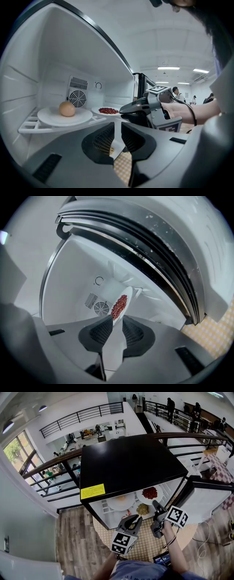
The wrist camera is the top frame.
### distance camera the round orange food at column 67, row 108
Looks like 11.2 cm.

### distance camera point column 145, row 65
Looks like 343.7 cm.

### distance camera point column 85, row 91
Looks like 27.6 cm.

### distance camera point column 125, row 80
Looks like 30.1 cm.

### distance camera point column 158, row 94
Looks like 13.2 cm.

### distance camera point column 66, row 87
Looks like 19.1 cm.

